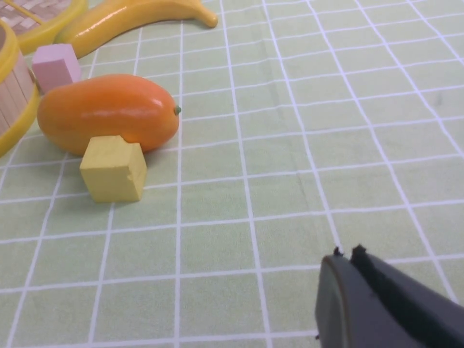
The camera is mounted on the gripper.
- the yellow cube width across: 5.1 cm
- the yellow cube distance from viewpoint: 30.6 cm
